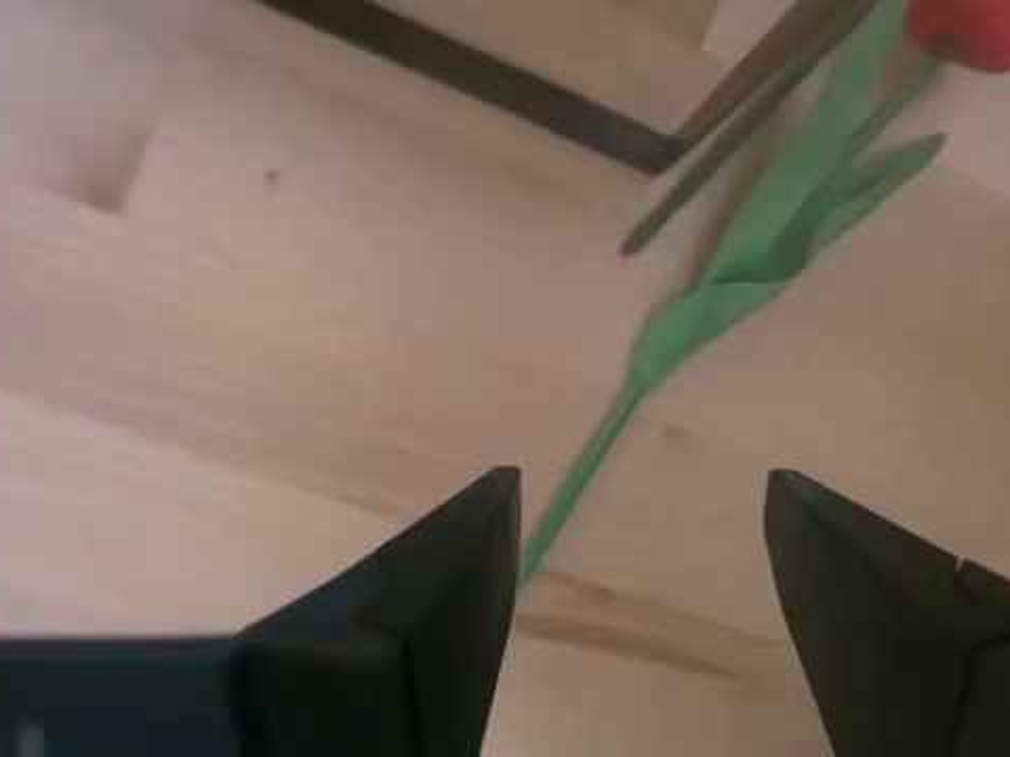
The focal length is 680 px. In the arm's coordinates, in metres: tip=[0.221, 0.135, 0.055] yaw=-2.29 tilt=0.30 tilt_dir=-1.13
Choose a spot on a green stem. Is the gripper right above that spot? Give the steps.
Green stem: pixel (628, 400)
Going straight down, the gripper lands at: (587, 421)
Gap right in the image ≈ 0.010 m
Gap up in the image ≈ 0.006 m
Image right, in the arm's axes = (cos(yaw), sin(yaw)) = (cos(-2.29), sin(-2.29)) = (-0.659, -0.752)
Image up, in the arm's axes = (-sin(yaw), cos(yaw)) = (0.752, -0.659)
Move = gap right × image right + gap up × image up = 0.010 × (-0.659, -0.752) + 0.006 × (0.752, -0.659) = (-0.002, -0.011) m
Goal = tip + move = (0.221, 0.135) + (-0.002, -0.011) = (0.219, 0.124) m
Length of the move = √((-0.002)² + (-0.011)²) = 0.011 m
Lined up (within 0.02 m)? 0.011 < 0.02, so yes
